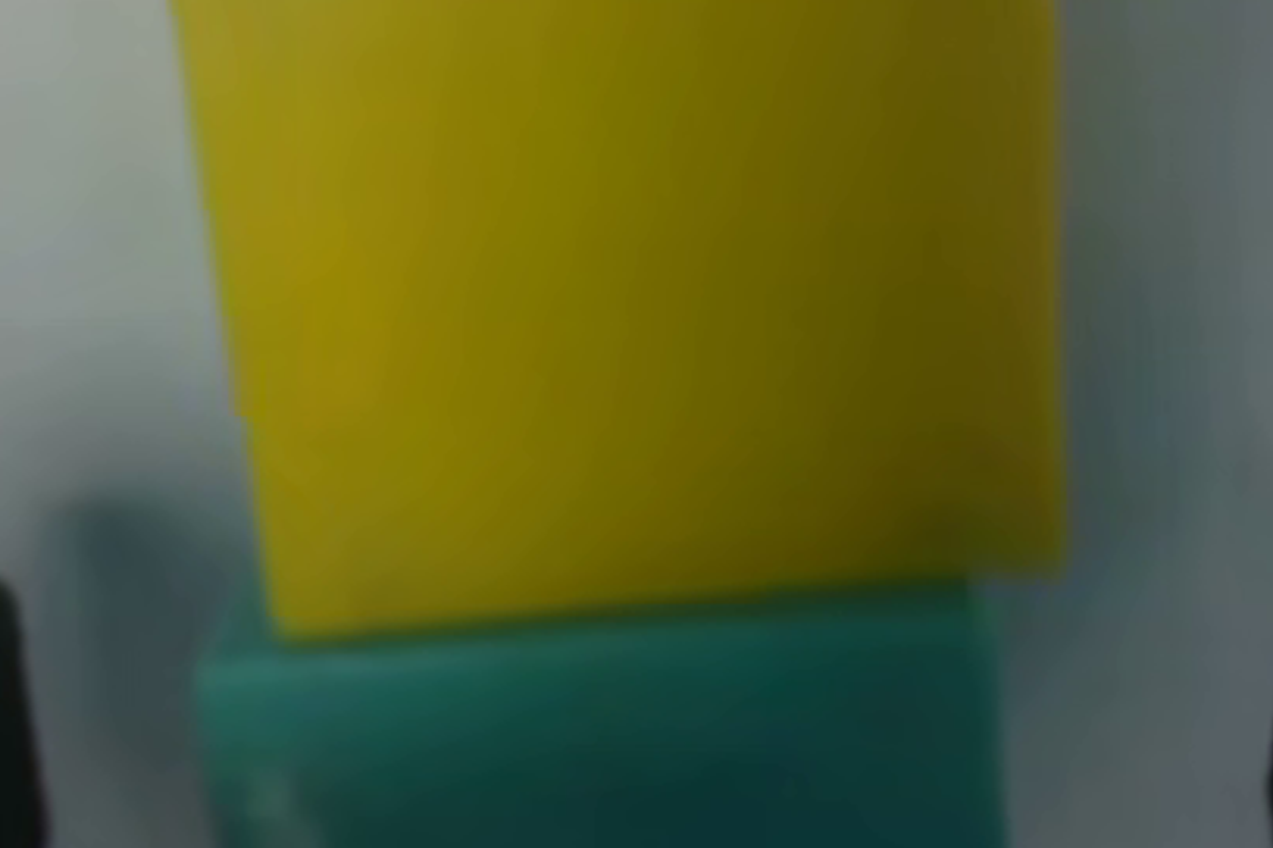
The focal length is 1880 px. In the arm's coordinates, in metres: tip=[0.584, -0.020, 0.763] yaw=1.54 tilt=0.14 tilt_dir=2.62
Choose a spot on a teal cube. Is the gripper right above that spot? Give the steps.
Teal cube: at (786, 758)
Spot straight below the gripper: (633, 661)
Offset right in the image ≈ 0.007 m
Offset up in the image ≈ 0.005 m (measured parallel to the ground, though from here the point appears below the landing spot)
Image right, in the arm's axes = (cos(yaw), sin(yaw)) = (cos(1.54), sin(1.54)) = (0.031, 1.000)
Image up, in the arm's axes = (-sin(yaw), cos(yaw)) = (-1.000, 0.031)
Move = offset right × image right + offset up × image up = 0.007 × (0.031, 1.000) + 0.005 × (-1.000, 0.031) = (-0.005, 0.007) m
New position = tip + move = (0.584, -0.020) + (-0.005, 0.007) = (0.579, -0.013) m
Length of the move = √((-0.005)² + 0.007²) = 0.009 m
Lined up (within 0.02 m)? 0.009 < 0.02, so yes
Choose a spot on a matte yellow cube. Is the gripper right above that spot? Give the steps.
Matte yellow cube: at (617, 70)
Spot straight below the gripper: (633, 661)
Offset right in the image ≈ -0.002 m
Offset up in the image ≈ 0.042 m
Image right, in the arm's axes = (cos(yaw), sin(yaw)) = (cos(1.54), sin(1.54)) = (0.031, 1.000)
Image up, in the arm's axes = (-sin(yaw), cos(yaw)) = (-1.000, 0.031)
Move = offset right × image right + offset up × image up = -0.002 × (0.031, 1.000) + 0.042 × (-1.000, 0.031) = (-0.042, -0.001) m
New position = tip + move = (0.584, -0.020) + (-0.042, -0.001) = (0.542, -0.021) m
Length of the move = √((-0.042)² + (-0.001)²) = 0.042 m
Lined up (within 0.02 m)? 0.042 ≥ 0.02, so no
